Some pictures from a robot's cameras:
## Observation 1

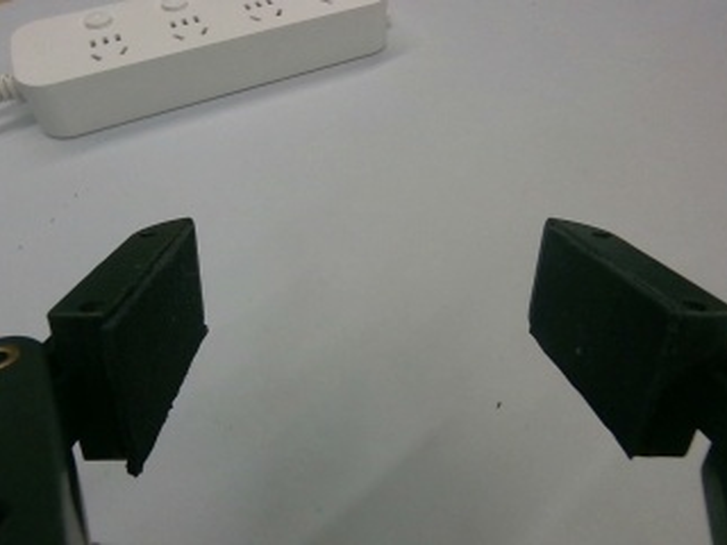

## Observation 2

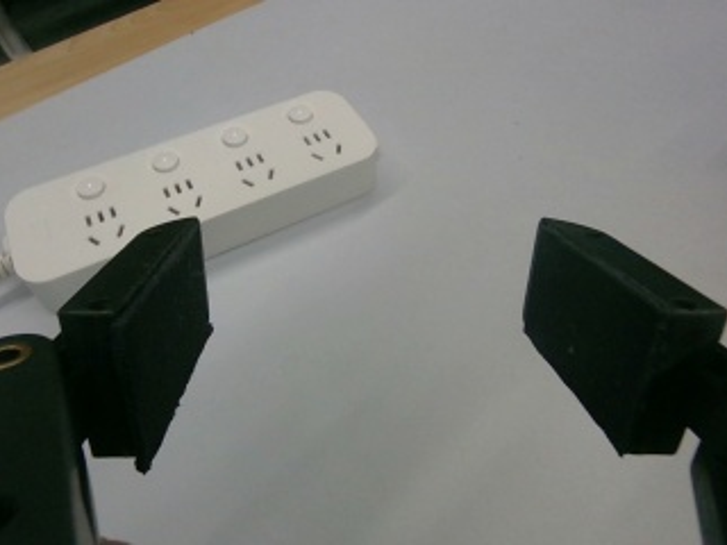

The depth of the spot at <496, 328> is 26.0 centimeters.
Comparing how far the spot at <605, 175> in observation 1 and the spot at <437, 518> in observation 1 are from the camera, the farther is the spot at <605, 175> in observation 1.
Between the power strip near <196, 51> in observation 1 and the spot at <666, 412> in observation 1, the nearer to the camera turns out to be the spot at <666, 412> in observation 1.
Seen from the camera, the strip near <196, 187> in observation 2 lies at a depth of 26.2 centimeters.
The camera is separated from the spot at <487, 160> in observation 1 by 24.5 centimeters.
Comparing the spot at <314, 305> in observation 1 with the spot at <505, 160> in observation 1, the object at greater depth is the spot at <505, 160> in observation 1.
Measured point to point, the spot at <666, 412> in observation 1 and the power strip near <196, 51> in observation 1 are 25.1 centimeters apart.
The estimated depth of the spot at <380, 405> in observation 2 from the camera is 23.5 centimeters.
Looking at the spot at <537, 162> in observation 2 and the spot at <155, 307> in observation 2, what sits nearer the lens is the spot at <155, 307> in observation 2.
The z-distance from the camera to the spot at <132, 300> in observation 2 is 7.6 centimeters.
